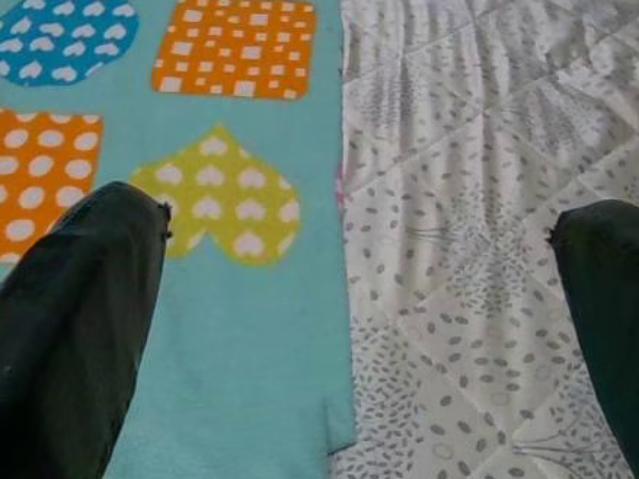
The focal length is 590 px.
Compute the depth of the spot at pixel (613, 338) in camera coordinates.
3.4 in
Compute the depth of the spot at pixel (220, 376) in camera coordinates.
14.2 in
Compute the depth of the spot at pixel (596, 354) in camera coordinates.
3.7 in
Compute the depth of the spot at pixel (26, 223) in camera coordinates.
16.2 in
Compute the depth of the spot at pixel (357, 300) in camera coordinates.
15.8 in
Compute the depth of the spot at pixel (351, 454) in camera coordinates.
13.7 in
